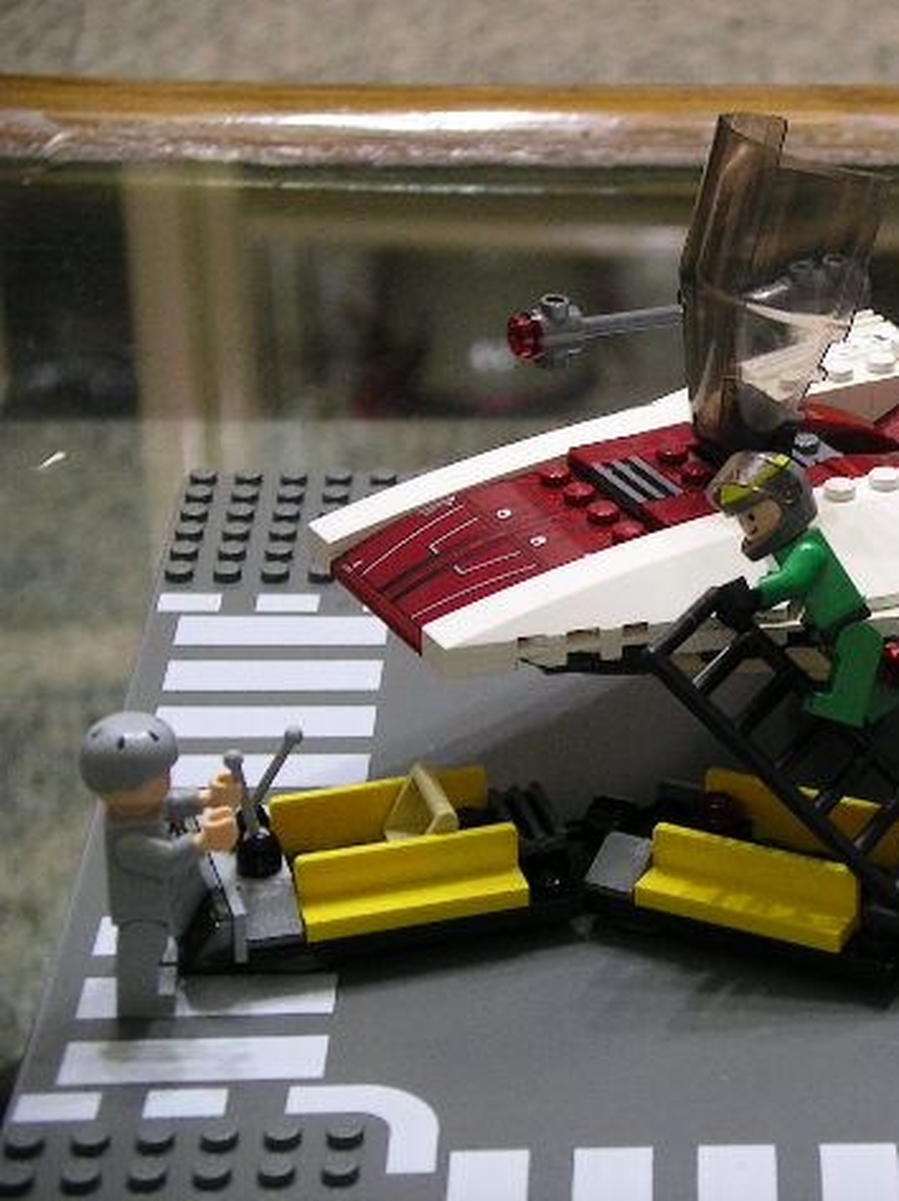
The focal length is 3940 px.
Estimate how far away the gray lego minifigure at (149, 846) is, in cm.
53.5
